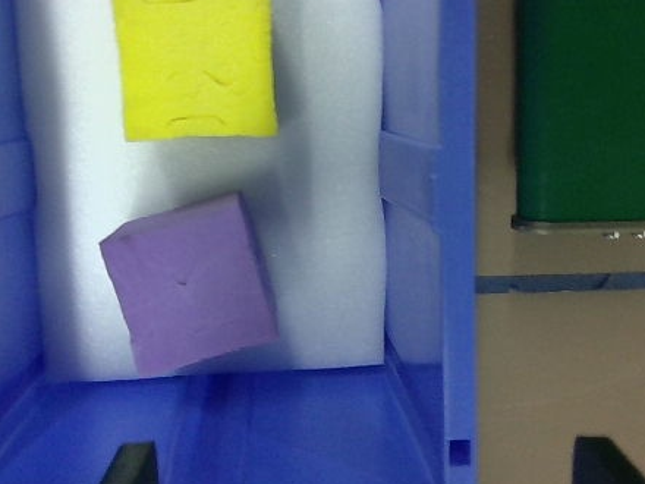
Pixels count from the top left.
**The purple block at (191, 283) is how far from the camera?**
Approximately 0.272 metres.

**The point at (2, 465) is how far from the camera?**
Approximately 0.269 metres.

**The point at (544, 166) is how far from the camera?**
Approximately 0.296 metres.

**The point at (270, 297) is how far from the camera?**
Approximately 0.298 metres.

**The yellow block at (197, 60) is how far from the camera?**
Approximately 0.255 metres.

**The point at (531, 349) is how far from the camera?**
Approximately 0.385 metres.

